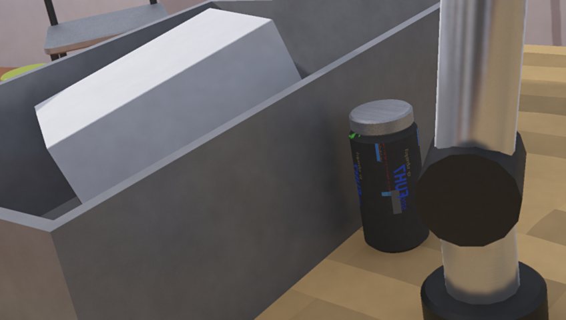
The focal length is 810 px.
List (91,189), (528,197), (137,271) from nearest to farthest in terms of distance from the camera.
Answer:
(137,271) → (91,189) → (528,197)

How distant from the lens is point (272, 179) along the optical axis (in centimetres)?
69.2

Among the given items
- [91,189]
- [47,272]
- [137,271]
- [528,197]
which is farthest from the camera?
[528,197]

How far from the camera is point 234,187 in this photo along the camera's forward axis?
65.4cm

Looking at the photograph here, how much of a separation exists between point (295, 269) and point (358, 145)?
0.126 meters

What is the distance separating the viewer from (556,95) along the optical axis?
1057 mm

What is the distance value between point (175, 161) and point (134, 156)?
15.7 cm

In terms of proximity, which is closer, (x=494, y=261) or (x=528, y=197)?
(x=494, y=261)

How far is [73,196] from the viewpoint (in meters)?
1.008

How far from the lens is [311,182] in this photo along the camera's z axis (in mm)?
737

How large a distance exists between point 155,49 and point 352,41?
27.3cm

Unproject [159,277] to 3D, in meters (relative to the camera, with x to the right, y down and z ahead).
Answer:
(-0.091, 0.087, 0.598)

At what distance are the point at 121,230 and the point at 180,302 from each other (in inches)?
3.46

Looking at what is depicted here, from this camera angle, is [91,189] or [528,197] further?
[528,197]

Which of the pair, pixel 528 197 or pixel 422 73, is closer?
pixel 528 197

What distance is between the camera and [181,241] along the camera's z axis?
612mm

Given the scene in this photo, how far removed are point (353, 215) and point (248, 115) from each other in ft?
0.630

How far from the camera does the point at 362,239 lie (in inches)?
31.14

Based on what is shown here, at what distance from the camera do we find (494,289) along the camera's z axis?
1.938 ft

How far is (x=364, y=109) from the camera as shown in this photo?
2.410ft

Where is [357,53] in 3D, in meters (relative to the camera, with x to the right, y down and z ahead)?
(0.072, -0.103, 0.778)

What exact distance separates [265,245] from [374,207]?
0.366 ft

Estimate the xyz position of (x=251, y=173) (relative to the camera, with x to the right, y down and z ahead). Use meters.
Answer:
(-0.026, 0.011, 0.669)
